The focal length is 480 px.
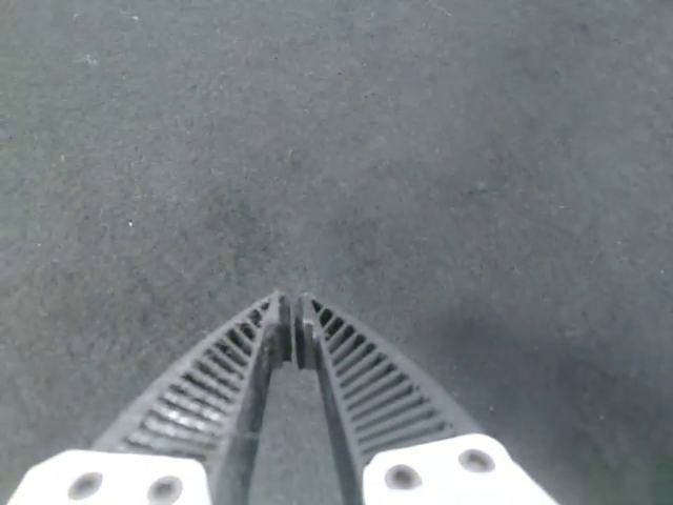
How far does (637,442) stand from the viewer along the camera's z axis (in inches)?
5.73

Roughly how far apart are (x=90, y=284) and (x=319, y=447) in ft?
0.361

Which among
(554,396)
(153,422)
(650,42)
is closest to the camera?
(153,422)

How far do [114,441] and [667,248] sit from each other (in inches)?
6.69

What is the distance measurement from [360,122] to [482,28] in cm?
6.1

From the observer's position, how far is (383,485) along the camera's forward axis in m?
0.074

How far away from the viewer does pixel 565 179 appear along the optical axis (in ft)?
0.556

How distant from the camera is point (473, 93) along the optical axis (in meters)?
0.184

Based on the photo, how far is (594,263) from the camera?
0.528ft

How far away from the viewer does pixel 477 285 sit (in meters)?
0.165

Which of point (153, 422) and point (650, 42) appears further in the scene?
point (650, 42)

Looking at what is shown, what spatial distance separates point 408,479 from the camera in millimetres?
76

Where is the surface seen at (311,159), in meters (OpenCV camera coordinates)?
(-0.008, -0.034, 0.189)

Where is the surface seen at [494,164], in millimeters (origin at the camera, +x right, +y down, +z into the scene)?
(60, -30, 175)

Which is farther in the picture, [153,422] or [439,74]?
[439,74]

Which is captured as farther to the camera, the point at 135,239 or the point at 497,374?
the point at 135,239

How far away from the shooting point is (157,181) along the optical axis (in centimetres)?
19.9

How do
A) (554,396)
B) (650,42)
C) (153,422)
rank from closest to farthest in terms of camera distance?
(153,422)
(554,396)
(650,42)

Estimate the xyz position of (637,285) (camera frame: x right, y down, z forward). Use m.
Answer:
(0.101, 0.013, 0.157)

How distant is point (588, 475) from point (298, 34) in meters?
0.195

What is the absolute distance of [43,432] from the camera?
0.588 ft

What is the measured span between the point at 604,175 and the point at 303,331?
121 mm

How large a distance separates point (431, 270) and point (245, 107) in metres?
0.102
